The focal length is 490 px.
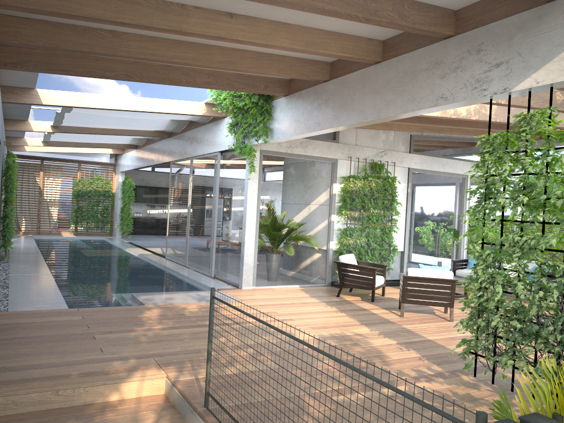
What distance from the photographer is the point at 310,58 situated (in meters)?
6.75

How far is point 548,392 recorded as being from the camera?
1945 mm

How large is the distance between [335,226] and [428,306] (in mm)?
2610

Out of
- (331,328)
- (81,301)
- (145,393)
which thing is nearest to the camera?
(145,393)

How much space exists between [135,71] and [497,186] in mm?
4962

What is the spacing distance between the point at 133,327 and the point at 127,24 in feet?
11.3

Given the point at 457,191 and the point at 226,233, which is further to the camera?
the point at 457,191

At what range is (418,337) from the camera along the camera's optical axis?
6255 millimetres

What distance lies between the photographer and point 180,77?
23.4ft

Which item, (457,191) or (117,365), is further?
(457,191)

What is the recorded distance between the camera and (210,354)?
12.2ft

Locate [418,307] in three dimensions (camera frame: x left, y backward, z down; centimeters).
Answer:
(-233, -836, 164)

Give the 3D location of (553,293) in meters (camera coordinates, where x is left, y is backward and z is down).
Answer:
(-2.19, -3.95, 0.66)

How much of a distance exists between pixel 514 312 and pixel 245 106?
20.4 ft

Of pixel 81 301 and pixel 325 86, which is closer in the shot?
pixel 325 86

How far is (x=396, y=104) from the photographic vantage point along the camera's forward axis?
18.7 ft

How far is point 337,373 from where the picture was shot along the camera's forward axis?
15.3 feet

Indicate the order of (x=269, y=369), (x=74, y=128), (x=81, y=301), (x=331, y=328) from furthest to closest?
(x=74, y=128)
(x=81, y=301)
(x=331, y=328)
(x=269, y=369)

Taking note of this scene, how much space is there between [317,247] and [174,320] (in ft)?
14.1

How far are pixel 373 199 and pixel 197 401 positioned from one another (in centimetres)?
739

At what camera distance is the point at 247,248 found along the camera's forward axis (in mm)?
9200

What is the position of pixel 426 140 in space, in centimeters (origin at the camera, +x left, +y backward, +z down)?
(-338, -1142, -167)

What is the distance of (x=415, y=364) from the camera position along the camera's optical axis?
16.7 ft
